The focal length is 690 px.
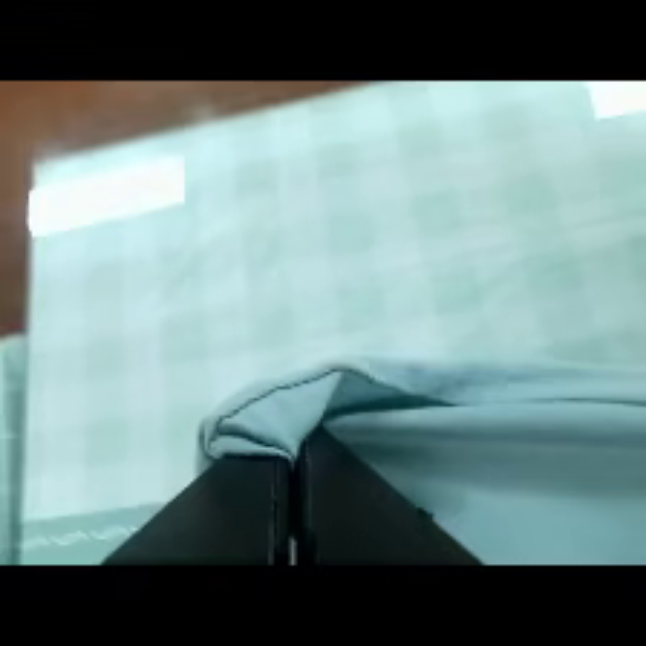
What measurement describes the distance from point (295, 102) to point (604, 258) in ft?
1.029

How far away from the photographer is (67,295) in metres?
0.647

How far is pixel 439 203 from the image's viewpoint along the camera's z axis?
595 millimetres

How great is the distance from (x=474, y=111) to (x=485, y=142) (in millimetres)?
32

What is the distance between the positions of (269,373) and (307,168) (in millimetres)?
196

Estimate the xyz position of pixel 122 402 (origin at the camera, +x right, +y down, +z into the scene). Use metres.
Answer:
(-0.154, 0.059, 0.599)

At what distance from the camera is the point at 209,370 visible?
0.589 metres

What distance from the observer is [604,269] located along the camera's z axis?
54.2cm

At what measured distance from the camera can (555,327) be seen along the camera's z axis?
53.4 centimetres

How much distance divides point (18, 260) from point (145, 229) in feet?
0.437

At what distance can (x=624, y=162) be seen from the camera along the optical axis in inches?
22.50

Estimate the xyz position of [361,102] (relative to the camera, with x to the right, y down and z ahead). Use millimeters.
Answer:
(56, -215, 643)

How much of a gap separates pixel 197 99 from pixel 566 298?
0.400 metres

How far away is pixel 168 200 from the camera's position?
65.6cm

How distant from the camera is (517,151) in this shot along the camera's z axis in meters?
0.598

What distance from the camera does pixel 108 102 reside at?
713 millimetres

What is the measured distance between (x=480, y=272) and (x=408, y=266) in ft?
0.193

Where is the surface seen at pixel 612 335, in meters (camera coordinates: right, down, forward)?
(0.235, 0.001, 0.522)
